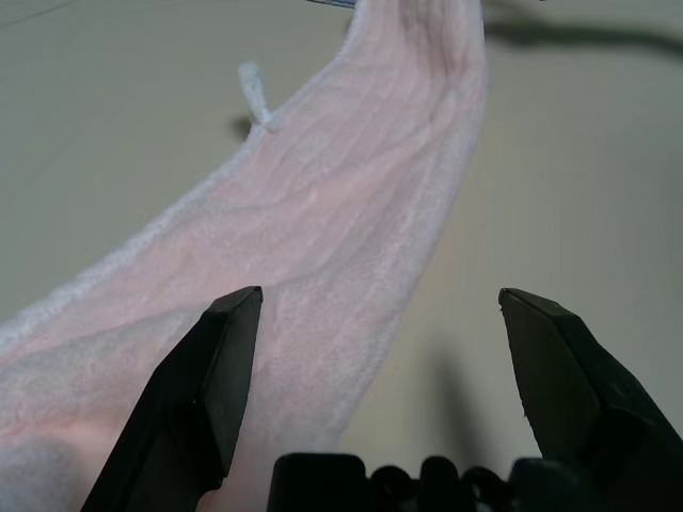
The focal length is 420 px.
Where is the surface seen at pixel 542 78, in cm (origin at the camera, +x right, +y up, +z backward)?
(15.7, 14.4, -32.9)

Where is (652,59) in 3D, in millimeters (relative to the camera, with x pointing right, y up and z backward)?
(269, 177, -365)

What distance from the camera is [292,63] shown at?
0.32 metres

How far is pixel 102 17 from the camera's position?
36.4 centimetres

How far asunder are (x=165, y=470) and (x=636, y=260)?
21.7 cm

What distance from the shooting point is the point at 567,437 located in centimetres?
9.5

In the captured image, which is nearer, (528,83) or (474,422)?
(474,422)

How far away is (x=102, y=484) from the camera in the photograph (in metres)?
0.07

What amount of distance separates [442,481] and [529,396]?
59 mm

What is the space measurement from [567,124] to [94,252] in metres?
0.29

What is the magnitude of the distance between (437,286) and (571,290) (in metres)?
0.06

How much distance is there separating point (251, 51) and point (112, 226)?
0.670 ft

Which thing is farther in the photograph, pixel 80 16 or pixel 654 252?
pixel 80 16

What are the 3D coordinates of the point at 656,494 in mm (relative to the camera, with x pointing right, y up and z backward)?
(55, -41, -74)

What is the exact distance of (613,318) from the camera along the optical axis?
0.18m

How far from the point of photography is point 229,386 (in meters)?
0.11

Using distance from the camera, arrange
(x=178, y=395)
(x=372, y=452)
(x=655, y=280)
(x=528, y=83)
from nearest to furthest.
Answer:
(x=178, y=395), (x=372, y=452), (x=655, y=280), (x=528, y=83)

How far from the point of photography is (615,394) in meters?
0.09

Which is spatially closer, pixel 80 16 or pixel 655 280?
pixel 655 280

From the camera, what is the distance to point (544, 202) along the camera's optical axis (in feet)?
0.74

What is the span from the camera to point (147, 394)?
86 millimetres

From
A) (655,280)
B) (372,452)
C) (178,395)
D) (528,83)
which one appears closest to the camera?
(178,395)

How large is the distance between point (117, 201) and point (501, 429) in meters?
0.20
